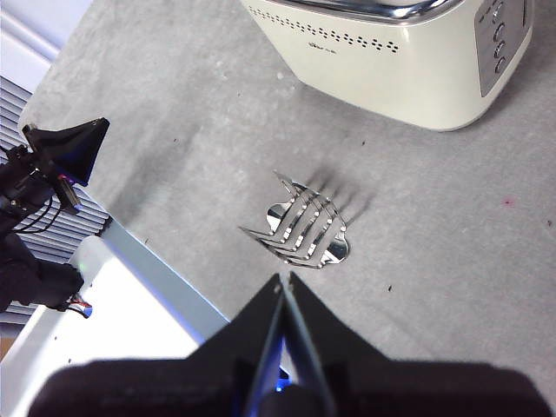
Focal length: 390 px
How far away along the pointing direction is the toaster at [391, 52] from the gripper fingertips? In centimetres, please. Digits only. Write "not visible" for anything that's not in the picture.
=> 21.6
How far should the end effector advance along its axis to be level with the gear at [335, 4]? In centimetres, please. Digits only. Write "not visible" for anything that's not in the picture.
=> not visible
